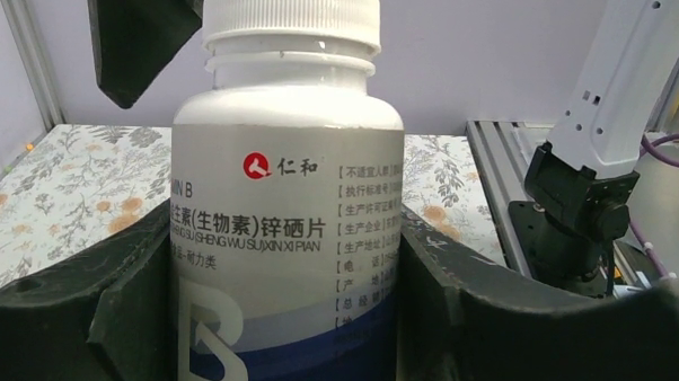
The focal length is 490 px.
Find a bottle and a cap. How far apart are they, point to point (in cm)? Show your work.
Bottle: at (287, 141), depth ≈ 8.4 cm
Cap: at (276, 2), depth ≈ 9.1 cm
Offset in the image plane ≈ 2.6 cm
Depth offset = 9.1 - 8.4 = 0.7 cm
Distance = √(offset in the image plane² + depth offset²) = √(2.6² + 0.7²) = 2.7 cm
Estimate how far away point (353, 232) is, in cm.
8.9
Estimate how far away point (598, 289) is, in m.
0.49
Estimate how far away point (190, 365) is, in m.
0.09
